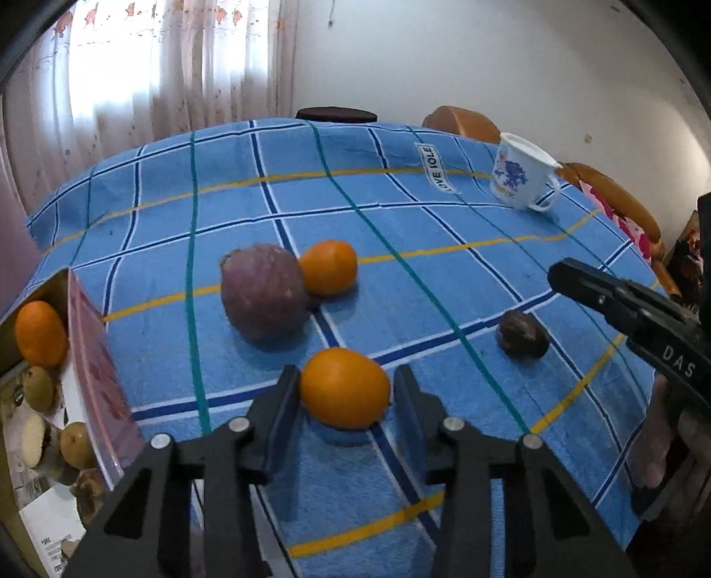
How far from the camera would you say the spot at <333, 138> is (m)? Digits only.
0.294
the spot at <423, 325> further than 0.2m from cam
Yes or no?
no
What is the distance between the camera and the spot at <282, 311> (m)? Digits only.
0.125
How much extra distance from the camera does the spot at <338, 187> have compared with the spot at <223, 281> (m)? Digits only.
0.157
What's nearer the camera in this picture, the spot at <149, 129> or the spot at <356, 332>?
spot at <356, 332>
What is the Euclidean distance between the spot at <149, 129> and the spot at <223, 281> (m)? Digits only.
1.254
